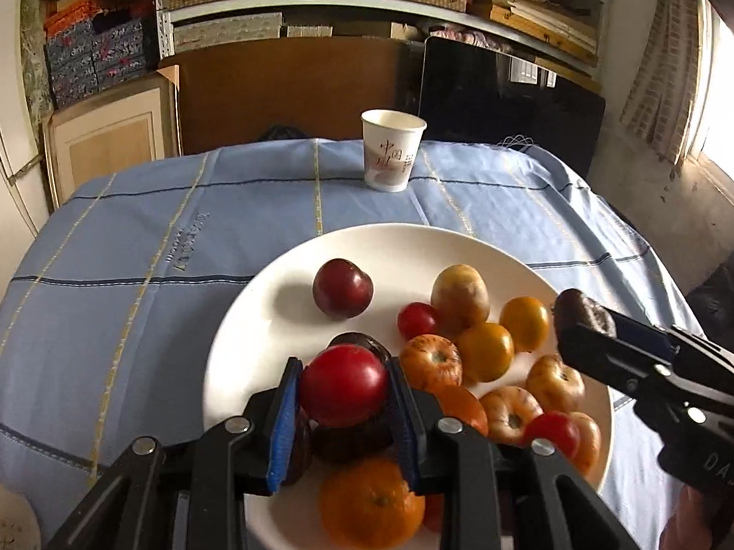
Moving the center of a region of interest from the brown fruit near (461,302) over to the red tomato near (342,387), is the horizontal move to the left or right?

left

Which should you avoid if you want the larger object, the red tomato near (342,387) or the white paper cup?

the red tomato

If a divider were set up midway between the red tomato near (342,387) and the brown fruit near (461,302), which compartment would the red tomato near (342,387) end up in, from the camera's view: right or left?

left

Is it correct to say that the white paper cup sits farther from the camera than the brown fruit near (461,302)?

yes

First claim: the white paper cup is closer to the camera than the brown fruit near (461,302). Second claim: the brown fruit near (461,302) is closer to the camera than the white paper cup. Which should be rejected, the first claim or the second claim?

the first claim

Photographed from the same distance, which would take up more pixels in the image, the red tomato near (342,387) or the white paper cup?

the white paper cup

